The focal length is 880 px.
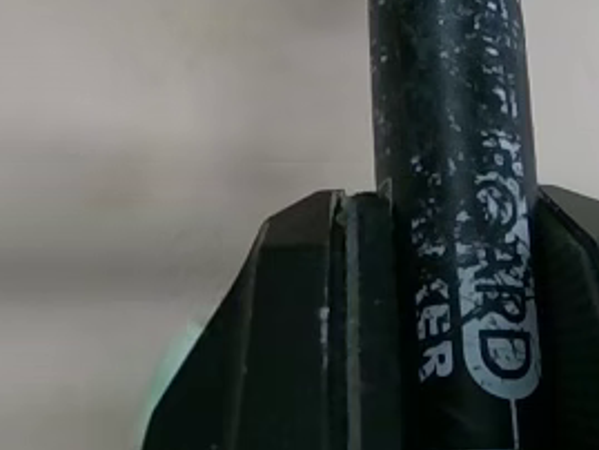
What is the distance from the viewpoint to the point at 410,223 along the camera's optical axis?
85mm

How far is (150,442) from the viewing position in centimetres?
6.7

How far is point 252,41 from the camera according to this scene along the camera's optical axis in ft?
0.687

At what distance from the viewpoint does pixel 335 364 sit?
2.61 inches

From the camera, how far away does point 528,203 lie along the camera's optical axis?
8.6cm

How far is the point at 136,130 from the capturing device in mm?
191

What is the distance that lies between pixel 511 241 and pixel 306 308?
2.4 centimetres

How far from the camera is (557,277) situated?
0.079 m

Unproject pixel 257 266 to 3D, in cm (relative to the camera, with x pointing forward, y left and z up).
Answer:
(7.5, 0.3, -0.3)

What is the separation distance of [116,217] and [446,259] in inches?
4.57

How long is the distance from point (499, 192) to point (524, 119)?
0.012 meters

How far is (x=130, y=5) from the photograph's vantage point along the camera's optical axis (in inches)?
7.71

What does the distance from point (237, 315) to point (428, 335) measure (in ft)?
0.060

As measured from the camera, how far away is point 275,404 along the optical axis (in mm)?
63

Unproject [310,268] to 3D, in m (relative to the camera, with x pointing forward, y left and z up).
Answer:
(0.073, -0.001, -0.003)

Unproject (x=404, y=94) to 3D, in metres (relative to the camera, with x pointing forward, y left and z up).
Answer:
(0.092, -0.011, 0.014)

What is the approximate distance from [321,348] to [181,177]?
0.133 metres
